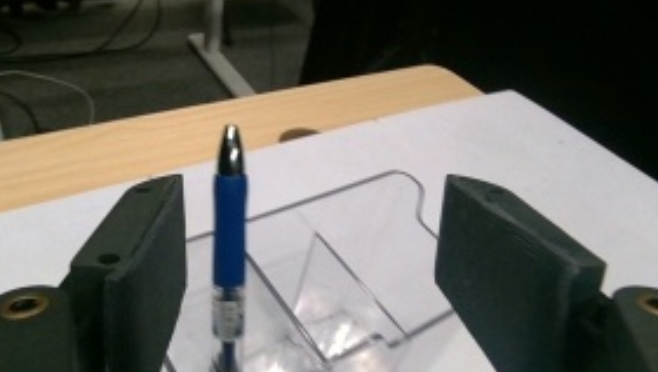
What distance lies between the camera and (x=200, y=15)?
199.4 cm

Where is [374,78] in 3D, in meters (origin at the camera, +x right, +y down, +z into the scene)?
(0.047, -0.113, 0.557)

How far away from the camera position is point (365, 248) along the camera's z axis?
23.9 centimetres

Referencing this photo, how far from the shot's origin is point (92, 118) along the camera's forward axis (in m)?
1.371

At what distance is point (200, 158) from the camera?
1.284 ft

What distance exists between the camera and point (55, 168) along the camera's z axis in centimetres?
34.9

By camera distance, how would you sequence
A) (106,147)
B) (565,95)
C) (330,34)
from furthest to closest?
(330,34)
(565,95)
(106,147)

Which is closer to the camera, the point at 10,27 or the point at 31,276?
the point at 31,276

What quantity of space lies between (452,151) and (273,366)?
0.851ft

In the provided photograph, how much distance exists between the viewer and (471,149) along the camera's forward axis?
44.6cm

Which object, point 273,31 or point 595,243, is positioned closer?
point 595,243

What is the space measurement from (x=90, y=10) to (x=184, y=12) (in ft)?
1.147

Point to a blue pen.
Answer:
(229, 281)

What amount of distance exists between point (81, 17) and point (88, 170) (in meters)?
1.711

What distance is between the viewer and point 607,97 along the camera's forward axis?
38.66 inches

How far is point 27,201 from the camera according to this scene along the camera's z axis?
0.319m

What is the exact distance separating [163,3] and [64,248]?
1.969 metres

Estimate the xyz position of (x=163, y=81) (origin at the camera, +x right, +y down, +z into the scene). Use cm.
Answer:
(-52.6, -33.1, 158.6)
